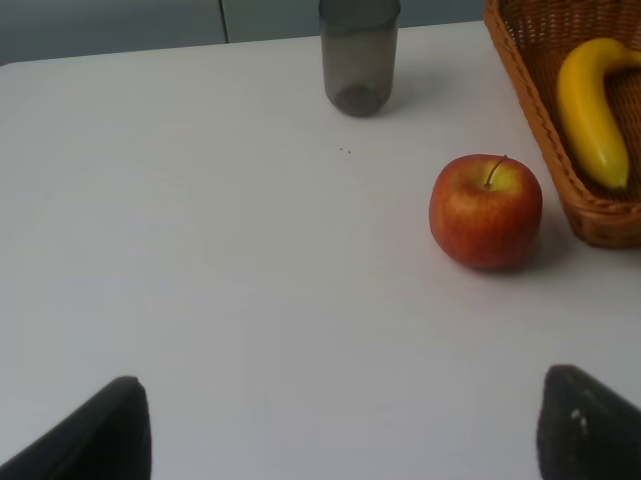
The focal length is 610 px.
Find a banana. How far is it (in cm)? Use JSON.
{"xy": [593, 132], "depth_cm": 48.6}
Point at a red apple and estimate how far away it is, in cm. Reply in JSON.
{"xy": [486, 204], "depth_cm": 41.3}
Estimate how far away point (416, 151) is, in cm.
54.8
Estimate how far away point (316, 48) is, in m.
0.651
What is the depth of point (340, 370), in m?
0.412
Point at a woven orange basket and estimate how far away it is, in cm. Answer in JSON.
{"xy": [535, 34], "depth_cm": 60.3}
